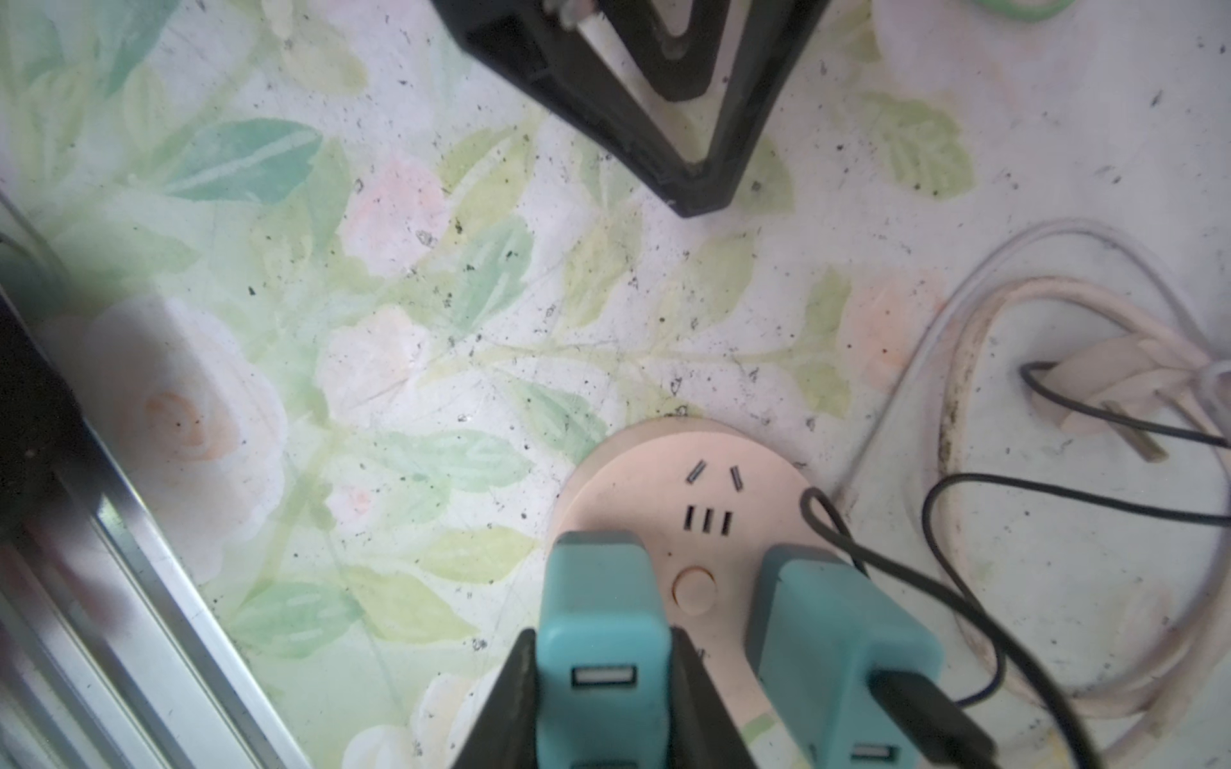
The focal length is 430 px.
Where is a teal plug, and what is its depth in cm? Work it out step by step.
Pixel: (604, 634)
Endpoints: (535, 650), (670, 650)
Size in the image = 670 - 535 = 135 px
Physical size ≈ 2.5 cm
Distance = focal length × physical size / size in the image = 430 × 2.5 / 135 = 8.0 cm
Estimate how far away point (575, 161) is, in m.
0.152
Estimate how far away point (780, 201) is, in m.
0.158
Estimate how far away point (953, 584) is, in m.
0.181
